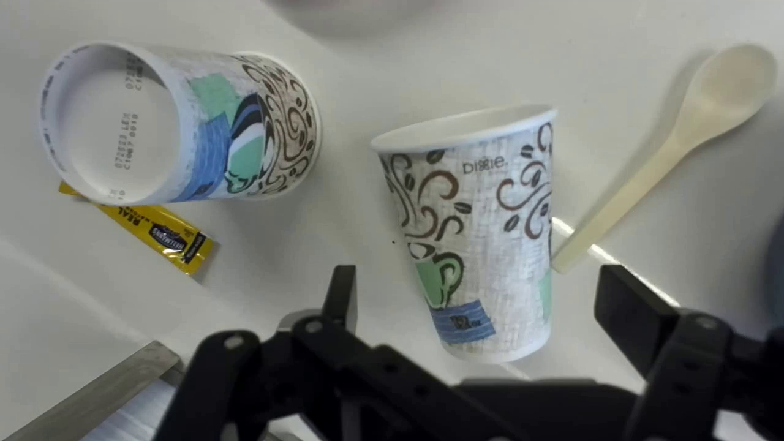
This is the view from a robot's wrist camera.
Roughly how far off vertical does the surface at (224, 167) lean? 6 deg.
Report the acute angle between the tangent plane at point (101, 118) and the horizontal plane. 8 deg.
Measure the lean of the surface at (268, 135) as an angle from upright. 5 deg.
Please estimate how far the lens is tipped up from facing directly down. 15 deg.
